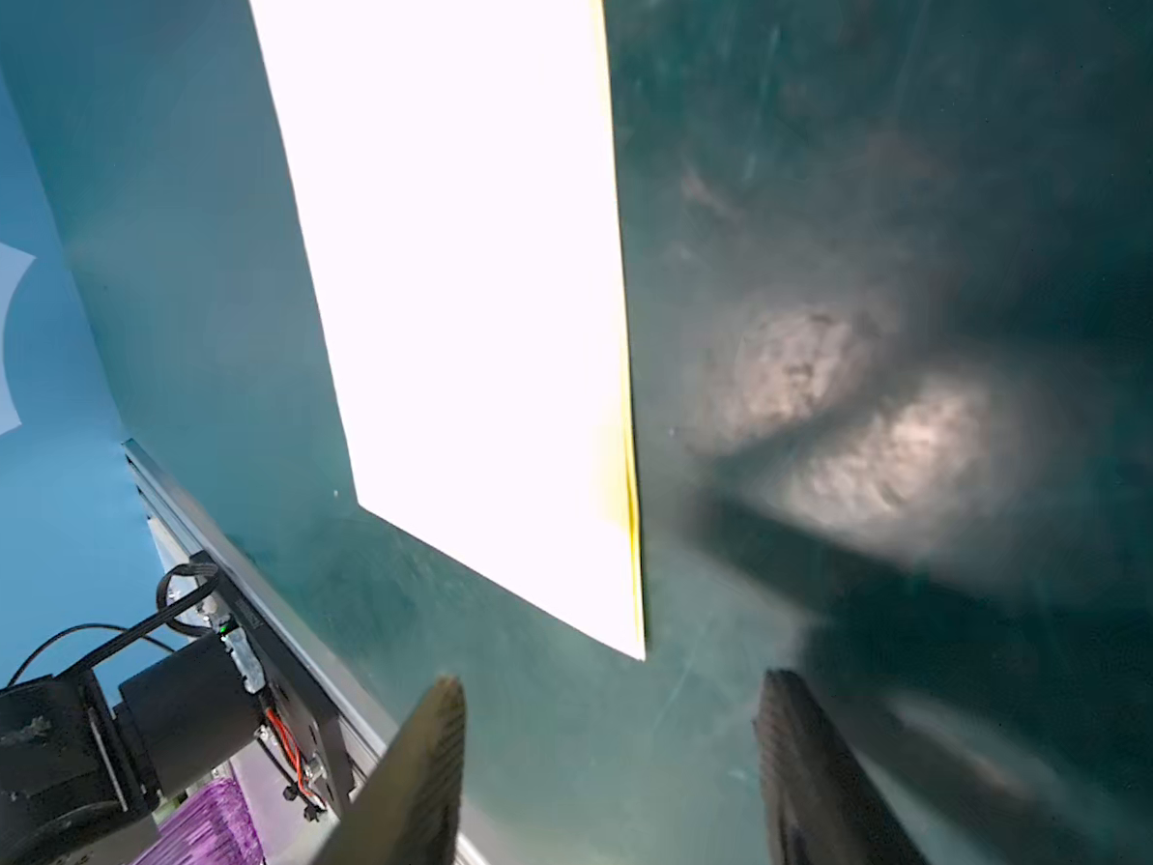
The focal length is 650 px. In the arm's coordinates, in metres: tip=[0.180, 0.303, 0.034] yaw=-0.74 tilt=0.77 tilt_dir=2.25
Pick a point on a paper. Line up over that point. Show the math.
Paper: pixel (454, 209)
Where the gripper would land: (688, 623)
Gap right in the picture ≈ -0.055 m
Gap up in the picture ≈ 0.060 m
Picture right, in the arm's axes = (cos(yaw), sin(yaw)) = (cos(-0.74), sin(-0.74)) = (0.738, -0.674)
Picture up, in the arm's axes = (-sin(yaw), cos(yaw)) = (0.674, 0.738)
Move = gap right * picture right + gap up * picture up = -0.055 * (0.738, -0.674) + 0.060 * (0.674, 0.738) = (0.000, 0.081) m
Target = tip + move = (0.180, 0.303) + (0.000, 0.081) = (0.180, 0.384) m
Distance to move = sqrt(0.000^2 + 0.081^2) = 0.081 m
Lined up already (within 0.02 m)? 0.081 >= 0.02, so no
